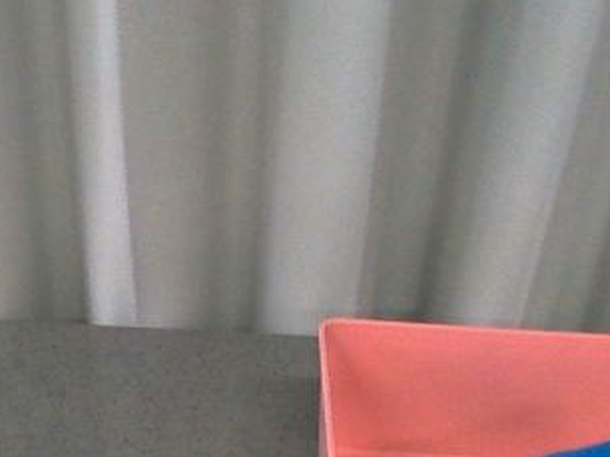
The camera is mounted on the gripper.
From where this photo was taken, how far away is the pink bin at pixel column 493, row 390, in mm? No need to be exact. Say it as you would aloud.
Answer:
Five hundred fifty-six millimetres
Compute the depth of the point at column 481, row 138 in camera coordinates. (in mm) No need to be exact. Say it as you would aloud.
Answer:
Six hundred fifty-six millimetres
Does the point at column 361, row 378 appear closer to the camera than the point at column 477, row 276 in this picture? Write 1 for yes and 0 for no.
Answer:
1
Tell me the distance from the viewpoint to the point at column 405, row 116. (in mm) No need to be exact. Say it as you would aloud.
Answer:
Six hundred forty-three millimetres
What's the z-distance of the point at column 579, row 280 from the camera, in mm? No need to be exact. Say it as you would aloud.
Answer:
Seven hundred twenty-six millimetres
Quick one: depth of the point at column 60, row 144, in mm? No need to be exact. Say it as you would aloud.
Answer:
Six hundred fifty-four millimetres
